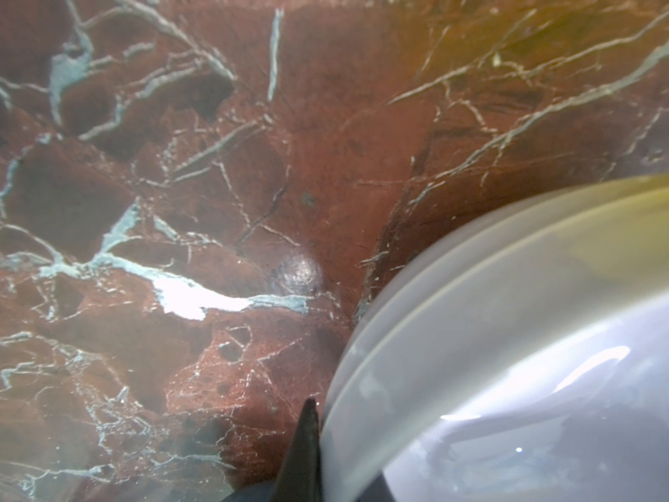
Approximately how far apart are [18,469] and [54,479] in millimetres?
22

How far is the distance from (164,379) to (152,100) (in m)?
0.125

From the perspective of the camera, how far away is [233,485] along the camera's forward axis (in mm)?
190

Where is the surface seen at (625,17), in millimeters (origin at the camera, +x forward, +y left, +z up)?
(81, -82, 61)

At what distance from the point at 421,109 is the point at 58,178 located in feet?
0.424

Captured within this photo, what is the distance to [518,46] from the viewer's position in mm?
83

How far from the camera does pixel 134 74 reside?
8.6cm

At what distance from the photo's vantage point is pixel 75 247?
0.366 ft

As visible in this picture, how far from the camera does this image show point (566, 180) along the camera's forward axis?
0.100 m

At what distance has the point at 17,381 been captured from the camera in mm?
146

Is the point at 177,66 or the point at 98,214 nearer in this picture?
the point at 177,66

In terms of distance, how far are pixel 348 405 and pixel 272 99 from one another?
8.5cm

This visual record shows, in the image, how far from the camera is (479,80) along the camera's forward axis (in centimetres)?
8.7

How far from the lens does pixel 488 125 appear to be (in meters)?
0.093

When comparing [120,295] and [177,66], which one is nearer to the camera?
[177,66]

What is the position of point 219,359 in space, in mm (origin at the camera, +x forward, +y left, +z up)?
(139, 57, -51)

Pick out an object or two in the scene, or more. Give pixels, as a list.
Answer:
- lilac bowl (537, 347)

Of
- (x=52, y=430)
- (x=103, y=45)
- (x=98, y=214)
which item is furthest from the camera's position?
(x=52, y=430)
